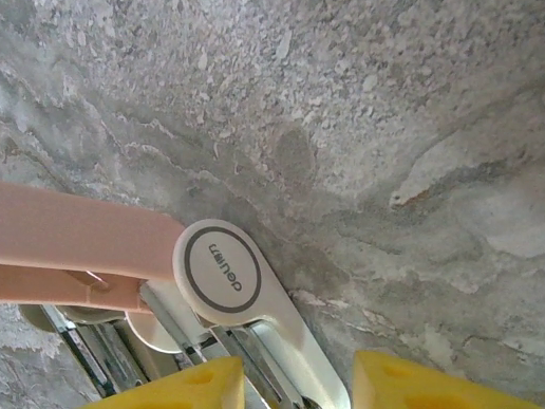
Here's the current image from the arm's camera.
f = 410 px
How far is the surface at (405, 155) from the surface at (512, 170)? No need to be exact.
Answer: 2 cm
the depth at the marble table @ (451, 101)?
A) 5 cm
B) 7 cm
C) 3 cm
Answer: B)
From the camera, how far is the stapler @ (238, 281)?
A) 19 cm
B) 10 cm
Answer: B)
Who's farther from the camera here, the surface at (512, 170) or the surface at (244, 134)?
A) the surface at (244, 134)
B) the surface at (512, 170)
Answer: A)
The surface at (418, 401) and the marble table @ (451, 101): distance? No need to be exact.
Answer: 5 cm
